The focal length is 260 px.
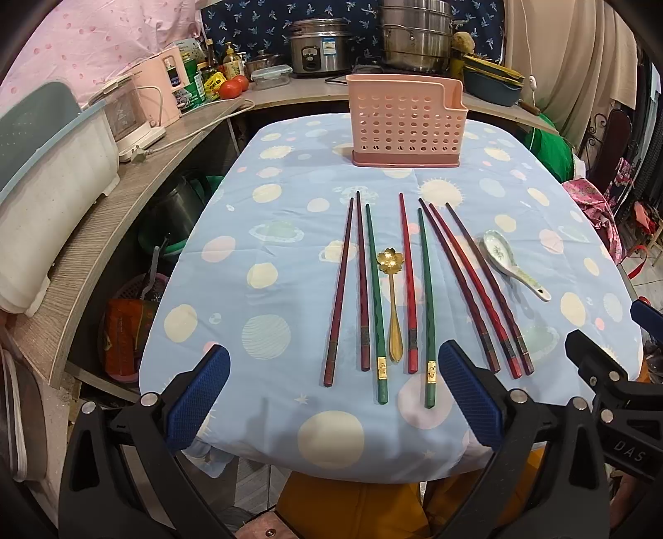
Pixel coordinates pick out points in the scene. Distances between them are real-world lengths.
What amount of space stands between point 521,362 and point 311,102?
746 mm

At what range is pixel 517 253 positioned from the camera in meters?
0.255

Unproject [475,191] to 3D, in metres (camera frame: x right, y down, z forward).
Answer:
(0.217, -0.117, 0.330)

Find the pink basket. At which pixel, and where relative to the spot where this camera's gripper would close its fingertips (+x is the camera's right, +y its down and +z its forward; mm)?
(406, 120), offset (110, -253, 188)

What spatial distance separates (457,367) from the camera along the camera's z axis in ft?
0.292

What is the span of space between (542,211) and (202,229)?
0.525 metres

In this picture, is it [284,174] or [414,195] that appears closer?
[414,195]

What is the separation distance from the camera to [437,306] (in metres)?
0.230

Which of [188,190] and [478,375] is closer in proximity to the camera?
[478,375]

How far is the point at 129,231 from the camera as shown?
0.568 meters

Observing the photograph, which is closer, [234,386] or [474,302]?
[234,386]

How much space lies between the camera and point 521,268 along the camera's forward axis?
242mm

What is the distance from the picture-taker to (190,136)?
428 millimetres

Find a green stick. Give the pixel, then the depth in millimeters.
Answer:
(375,299), 238 millimeters

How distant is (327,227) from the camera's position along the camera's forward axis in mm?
308

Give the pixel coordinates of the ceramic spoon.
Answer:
(509, 265)

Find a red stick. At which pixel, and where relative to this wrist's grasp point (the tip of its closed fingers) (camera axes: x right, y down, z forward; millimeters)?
[408,285], offset (76, -18, 114)

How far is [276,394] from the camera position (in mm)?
193

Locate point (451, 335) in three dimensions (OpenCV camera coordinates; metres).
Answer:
(0.109, 0.061, 0.209)

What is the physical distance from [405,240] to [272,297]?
0.159m

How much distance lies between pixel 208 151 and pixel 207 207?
0.467 m
